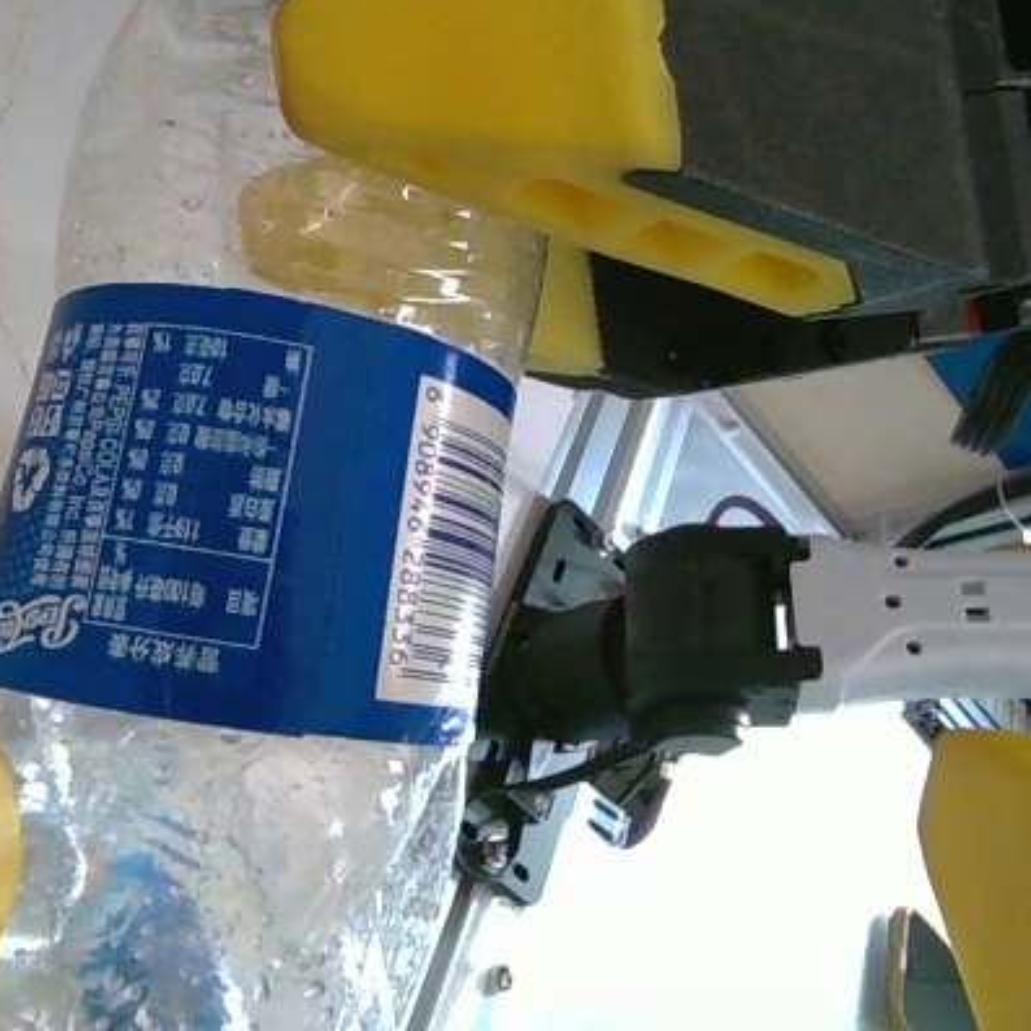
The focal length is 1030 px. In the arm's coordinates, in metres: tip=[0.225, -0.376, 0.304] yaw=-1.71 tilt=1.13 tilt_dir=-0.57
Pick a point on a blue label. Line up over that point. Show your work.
Blue label: pixel (245, 536)
Spot straight below the gripper: (418, 796)
Gap right in the picture ≈ -0.022 m
Gap up in the picture ≈ 0.020 m
Picture right, in the arm's axes = (cos(yaw), sin(yaw)) = (cos(-1.71), sin(-1.71)) = (-0.139, -0.990)
Picture up, in the arm's axes = (-sin(yaw), cos(yaw)) = (0.990, -0.139)
Move = gap right × picture right + gap up × picture up = -0.022 × (-0.139, -0.990) + 0.020 × (0.990, -0.139) = (0.023, 0.019) m
Target = tip + move = (0.225, -0.376) + (0.023, 0.019) = (0.248, -0.357) m
Distance to move = √(0.023² + 0.019²) = 0.030 m
Already lined up (within 0.02 m)? 0.030 ≥ 0.02, so no
